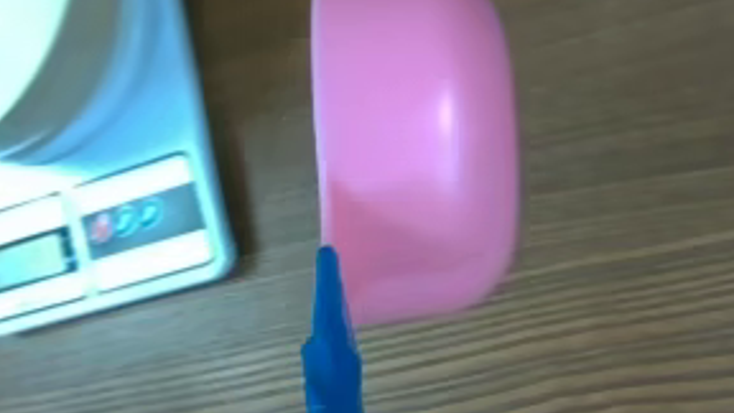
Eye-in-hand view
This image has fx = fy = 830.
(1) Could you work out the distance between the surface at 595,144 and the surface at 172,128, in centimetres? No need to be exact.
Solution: About 19cm
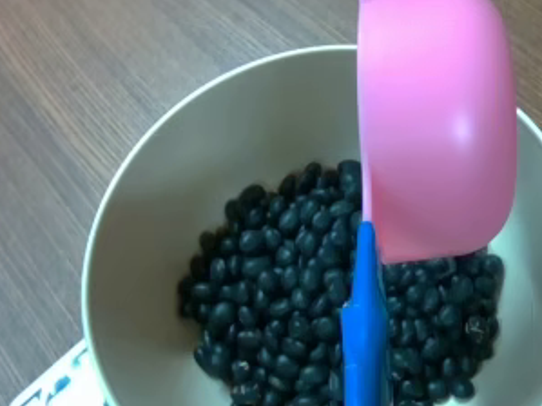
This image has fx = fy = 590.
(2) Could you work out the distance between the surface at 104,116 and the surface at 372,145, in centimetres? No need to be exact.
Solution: About 28cm
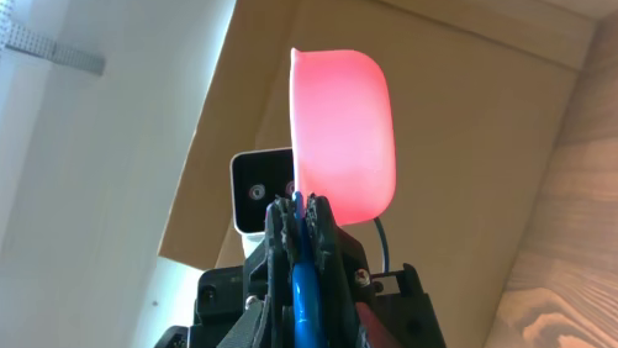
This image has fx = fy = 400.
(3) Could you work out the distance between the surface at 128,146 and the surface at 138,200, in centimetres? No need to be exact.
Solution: About 31cm
